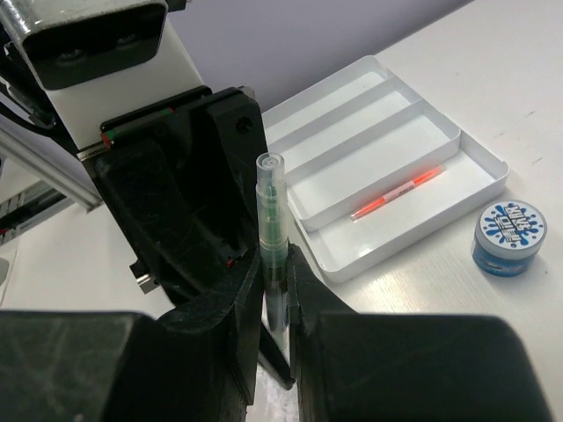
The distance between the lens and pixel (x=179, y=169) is 6.0 in.
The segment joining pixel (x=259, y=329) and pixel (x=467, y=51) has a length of 26.3 in.
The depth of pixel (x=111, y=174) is 4.8 in.
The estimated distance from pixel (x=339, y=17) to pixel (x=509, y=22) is 12.0 in.
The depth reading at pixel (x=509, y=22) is 24.0 in.
